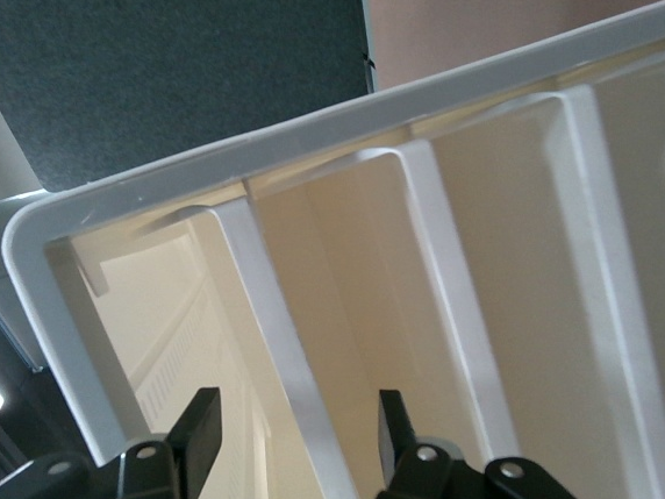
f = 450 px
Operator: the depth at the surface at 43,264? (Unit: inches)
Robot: approx. 5.4 inches
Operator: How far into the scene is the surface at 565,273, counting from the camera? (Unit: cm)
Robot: approx. 20.6 centimetres
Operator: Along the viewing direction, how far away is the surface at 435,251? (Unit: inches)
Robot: approx. 6.5 inches
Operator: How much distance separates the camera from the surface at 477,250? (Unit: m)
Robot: approx. 0.197 metres
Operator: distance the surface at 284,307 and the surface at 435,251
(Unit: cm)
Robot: approx. 5.8 centimetres
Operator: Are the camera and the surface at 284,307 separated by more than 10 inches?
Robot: no
